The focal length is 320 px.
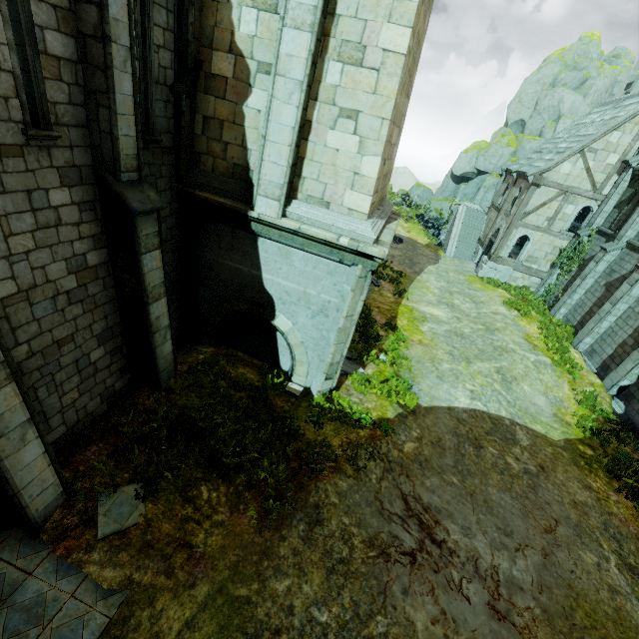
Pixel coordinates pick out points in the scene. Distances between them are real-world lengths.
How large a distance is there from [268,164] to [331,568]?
8.50m

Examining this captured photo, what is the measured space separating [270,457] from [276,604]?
8.67ft

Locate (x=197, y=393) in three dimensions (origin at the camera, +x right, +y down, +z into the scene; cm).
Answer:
(-316, 192, 827)

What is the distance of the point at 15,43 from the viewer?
4.32m

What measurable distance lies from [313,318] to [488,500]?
676cm

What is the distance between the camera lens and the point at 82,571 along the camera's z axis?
18.0ft

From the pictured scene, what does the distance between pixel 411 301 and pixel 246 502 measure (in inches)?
559

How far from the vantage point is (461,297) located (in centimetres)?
2062

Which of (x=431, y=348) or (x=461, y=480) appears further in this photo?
(x=431, y=348)

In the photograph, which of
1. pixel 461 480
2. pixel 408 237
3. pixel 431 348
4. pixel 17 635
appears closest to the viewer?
pixel 17 635

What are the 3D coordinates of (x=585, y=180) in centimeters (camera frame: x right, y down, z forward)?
(1709, -894, 2052)

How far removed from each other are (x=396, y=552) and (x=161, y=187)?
969cm

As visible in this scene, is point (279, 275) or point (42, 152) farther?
point (279, 275)

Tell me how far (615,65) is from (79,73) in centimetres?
5067

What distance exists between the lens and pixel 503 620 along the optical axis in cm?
631

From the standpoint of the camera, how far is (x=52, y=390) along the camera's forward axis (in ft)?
20.2

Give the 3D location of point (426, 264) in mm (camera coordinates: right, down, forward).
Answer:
(8367, -4320, 24906)

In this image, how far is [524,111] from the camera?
33844 millimetres

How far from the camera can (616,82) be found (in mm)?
34125

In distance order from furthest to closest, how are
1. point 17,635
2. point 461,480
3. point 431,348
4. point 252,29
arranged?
point 431,348 > point 461,480 > point 252,29 > point 17,635

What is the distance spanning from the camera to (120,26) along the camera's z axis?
488 centimetres

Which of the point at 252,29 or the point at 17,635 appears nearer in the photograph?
the point at 17,635

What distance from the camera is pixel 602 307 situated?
16688 millimetres
